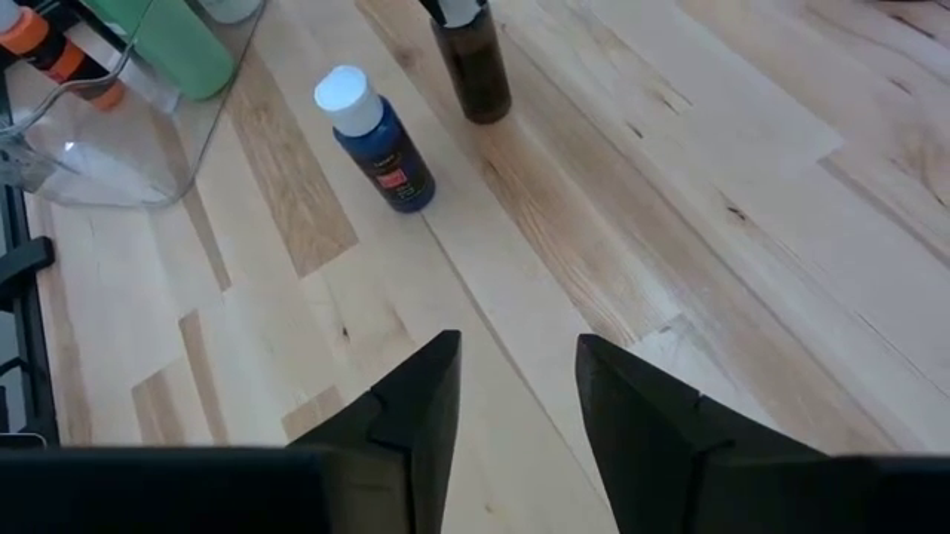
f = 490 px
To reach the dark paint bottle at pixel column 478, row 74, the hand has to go left.
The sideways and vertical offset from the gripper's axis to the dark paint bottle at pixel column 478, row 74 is 0.4 in to the left and 2.5 in up.
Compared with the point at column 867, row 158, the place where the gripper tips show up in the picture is lower.
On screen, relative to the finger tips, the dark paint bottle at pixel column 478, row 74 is higher.
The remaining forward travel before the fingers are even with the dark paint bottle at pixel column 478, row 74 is 7.9 in.
